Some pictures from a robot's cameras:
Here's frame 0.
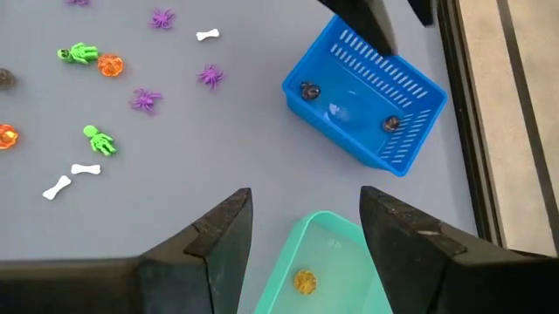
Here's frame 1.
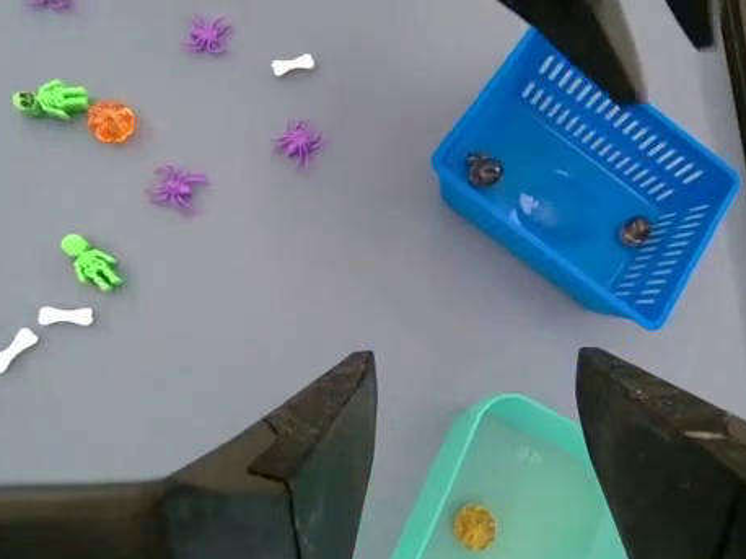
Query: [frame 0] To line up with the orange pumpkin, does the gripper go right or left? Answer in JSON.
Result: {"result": "left"}
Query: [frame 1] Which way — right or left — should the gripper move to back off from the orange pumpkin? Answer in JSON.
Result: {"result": "right"}
